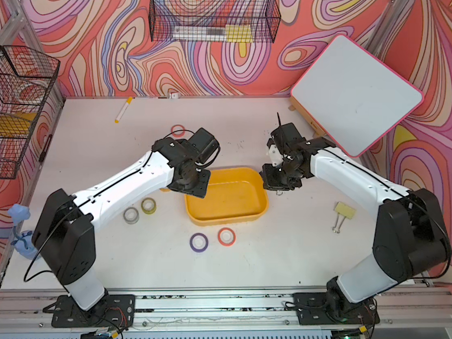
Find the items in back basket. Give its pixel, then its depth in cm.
(182, 32), 83.3 cm
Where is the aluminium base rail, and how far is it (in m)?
(260, 321), 0.741 m
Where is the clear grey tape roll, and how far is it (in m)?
(130, 214), 0.907 m
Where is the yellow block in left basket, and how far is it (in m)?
(10, 123), 0.724 m
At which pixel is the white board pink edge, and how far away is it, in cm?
(358, 103), 97.8 cm
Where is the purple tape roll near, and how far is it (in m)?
(198, 242), 0.857 m
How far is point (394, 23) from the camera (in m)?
0.971
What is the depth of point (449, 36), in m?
0.763
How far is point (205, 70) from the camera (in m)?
1.170
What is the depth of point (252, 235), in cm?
87.4
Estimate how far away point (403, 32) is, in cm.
95.1
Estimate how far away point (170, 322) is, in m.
0.736
